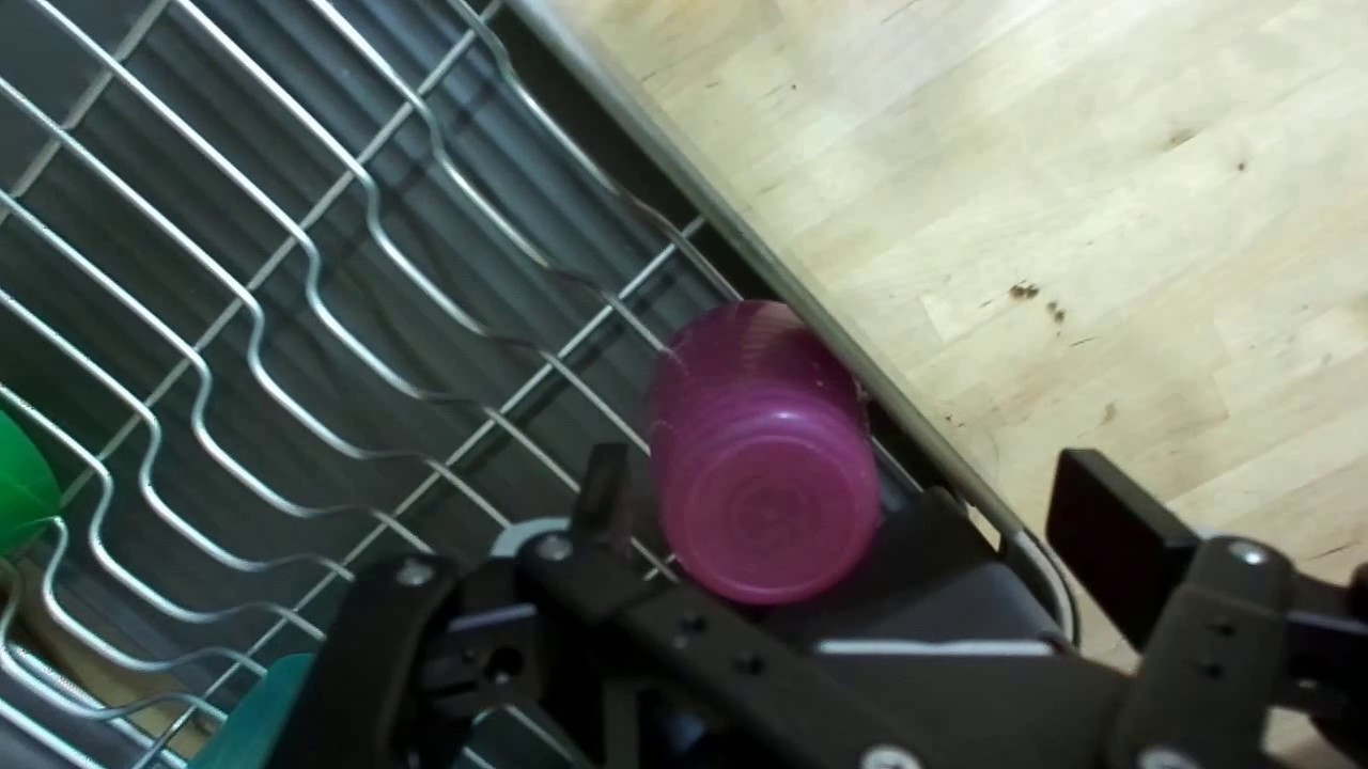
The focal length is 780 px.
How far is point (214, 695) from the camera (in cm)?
33.5
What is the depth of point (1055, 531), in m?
0.158
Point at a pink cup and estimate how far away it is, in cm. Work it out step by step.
Position in the image: (762, 460)
Endpoints: (653, 473), (867, 433)
Size in the image = √((867 - 653)² + (473 - 433)²) = 218 px
Actual size ≈ 5.7 cm
Distance from the camera = focal length × actual size / size in the image = 780 × 5.7 / 218 = 20.4 cm
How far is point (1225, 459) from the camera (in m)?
0.341
